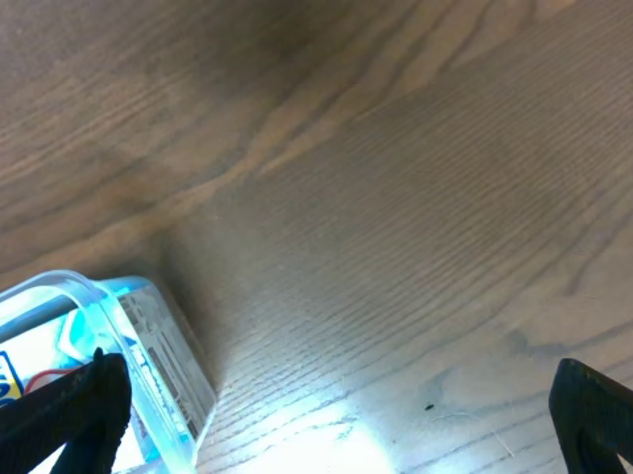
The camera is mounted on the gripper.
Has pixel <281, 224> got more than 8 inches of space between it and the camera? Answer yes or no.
Yes

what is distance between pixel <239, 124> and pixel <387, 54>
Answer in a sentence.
The straight-line distance between pixel <239, 124> and pixel <387, 54> is 4.4 inches.

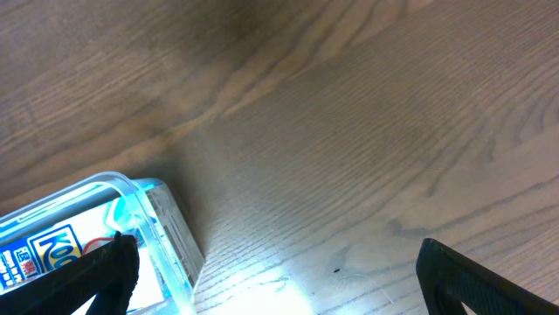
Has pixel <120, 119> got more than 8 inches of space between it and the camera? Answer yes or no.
Yes

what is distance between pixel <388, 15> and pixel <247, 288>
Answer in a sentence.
The straight-line distance between pixel <388, 15> and pixel <247, 288> is 12.6 inches.

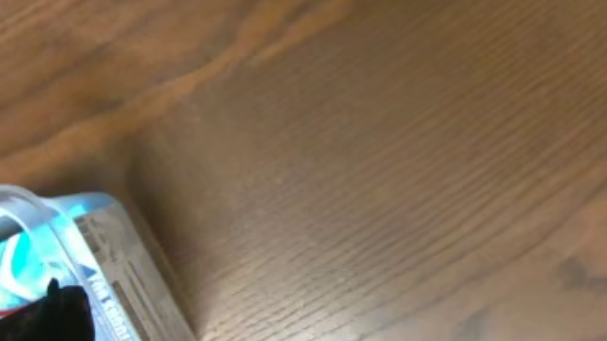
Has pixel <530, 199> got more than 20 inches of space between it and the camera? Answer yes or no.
No

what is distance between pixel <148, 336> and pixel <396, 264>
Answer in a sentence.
The straight-line distance between pixel <148, 336> and pixel <396, 264> is 5.2 inches.

